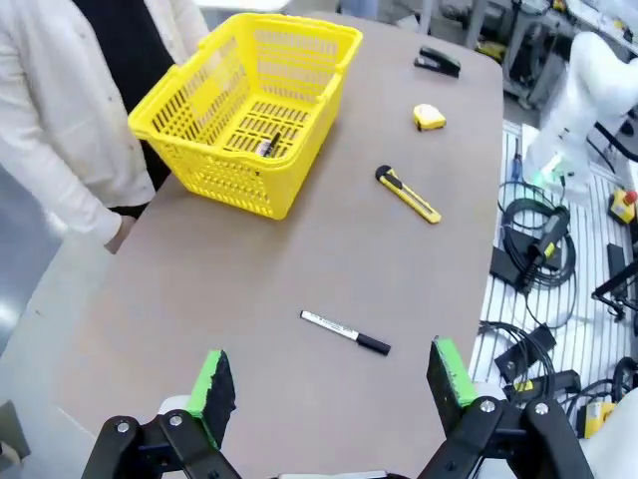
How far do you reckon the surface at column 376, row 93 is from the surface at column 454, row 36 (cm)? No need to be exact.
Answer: about 247 cm
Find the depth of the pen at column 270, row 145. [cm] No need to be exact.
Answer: about 66 cm
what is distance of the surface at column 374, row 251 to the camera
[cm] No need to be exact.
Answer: about 57 cm
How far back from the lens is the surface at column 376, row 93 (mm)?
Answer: about 754 mm
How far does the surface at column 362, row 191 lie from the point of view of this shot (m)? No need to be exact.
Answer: about 0.62 m
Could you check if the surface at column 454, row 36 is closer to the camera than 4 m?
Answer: yes
